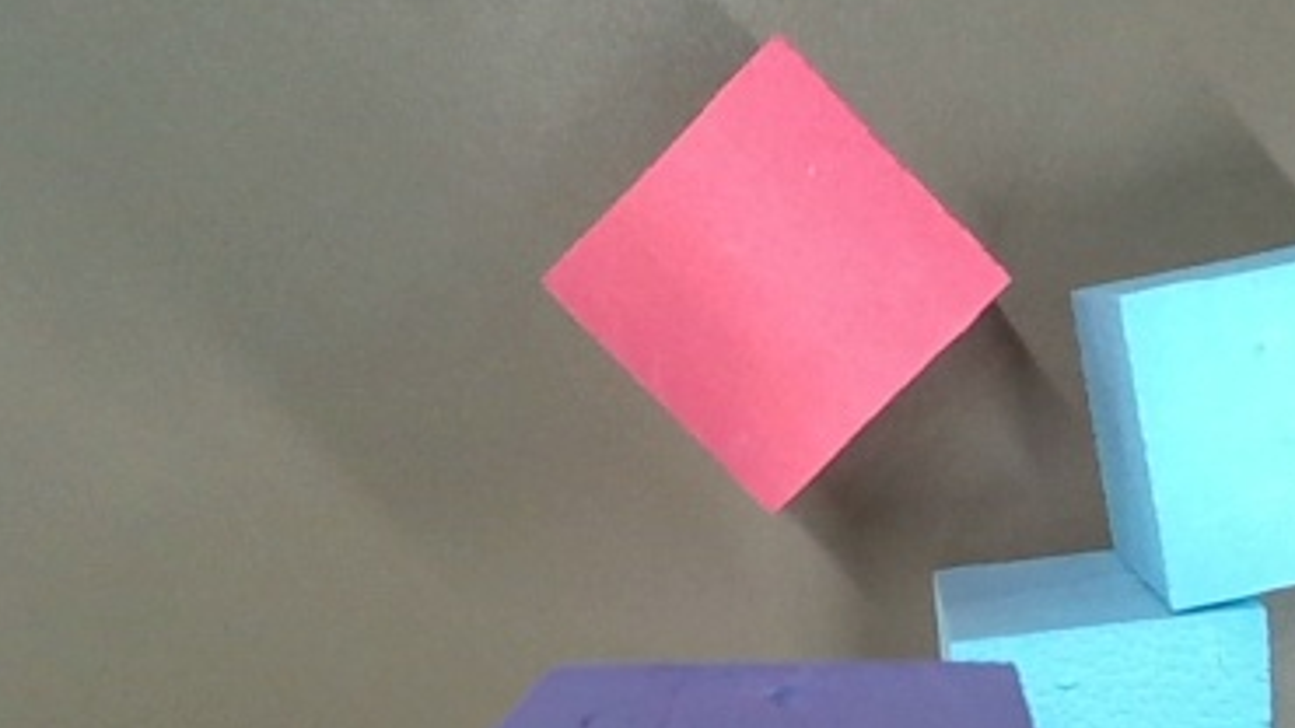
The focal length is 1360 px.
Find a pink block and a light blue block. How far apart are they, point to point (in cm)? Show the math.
Pink block: at (775, 281), depth ≈ 24.4 cm
Light blue block: at (1279, 397), depth ≈ 24.6 cm
Difference across the image ≈ 9.4 cm
Depth difference = 24.6 − 24.4 = 0.2 cm
Distance = √(difference across the image² + depth difference²) = √(9.4² + 0.2²) = 9.4 cm
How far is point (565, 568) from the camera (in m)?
0.315
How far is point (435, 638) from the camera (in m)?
0.318
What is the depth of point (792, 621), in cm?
31.6
